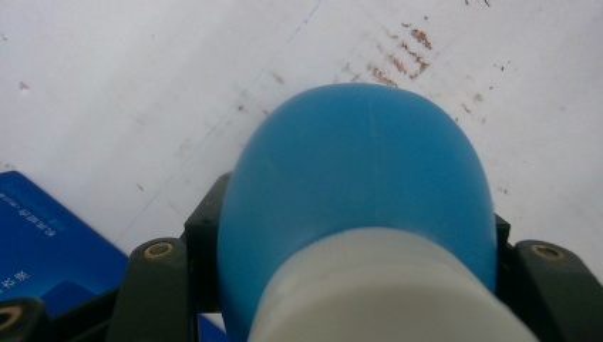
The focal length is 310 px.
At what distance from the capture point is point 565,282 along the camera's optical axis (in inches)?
2.63

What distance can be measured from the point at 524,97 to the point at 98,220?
1.028 feet

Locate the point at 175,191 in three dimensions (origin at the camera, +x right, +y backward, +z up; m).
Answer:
(-0.091, -0.223, -0.014)

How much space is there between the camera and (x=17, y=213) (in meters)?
0.20

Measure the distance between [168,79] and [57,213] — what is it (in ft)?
0.41

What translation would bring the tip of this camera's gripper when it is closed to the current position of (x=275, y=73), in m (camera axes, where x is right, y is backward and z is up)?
(-0.027, -0.091, 0.073)

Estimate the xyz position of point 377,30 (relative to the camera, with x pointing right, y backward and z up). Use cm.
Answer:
(4.9, -19.8, 9.1)

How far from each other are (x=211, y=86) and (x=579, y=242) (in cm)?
28.7

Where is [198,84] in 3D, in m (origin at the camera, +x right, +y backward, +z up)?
(-0.070, -0.208, 0.059)

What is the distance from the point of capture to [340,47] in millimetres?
200

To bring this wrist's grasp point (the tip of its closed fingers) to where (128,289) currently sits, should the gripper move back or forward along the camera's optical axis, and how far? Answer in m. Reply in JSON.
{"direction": "back", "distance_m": 0.048}

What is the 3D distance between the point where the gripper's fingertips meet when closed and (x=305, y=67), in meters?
0.12

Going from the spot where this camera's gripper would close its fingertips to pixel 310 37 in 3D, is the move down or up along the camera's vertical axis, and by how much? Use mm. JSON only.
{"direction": "up", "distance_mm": 94}

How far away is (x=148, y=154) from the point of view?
0.717 feet

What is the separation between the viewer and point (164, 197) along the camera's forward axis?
224mm

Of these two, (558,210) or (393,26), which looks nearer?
(393,26)

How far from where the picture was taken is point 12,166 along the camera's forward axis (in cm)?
22.3

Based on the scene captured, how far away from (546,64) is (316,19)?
0.15 m

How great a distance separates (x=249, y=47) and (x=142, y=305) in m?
0.18

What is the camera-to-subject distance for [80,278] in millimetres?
194

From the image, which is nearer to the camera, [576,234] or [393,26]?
[393,26]

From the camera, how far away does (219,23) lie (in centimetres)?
19.9

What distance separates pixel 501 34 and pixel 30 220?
1.083 ft

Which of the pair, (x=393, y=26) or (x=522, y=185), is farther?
(x=522, y=185)

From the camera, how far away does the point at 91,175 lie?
22.3cm
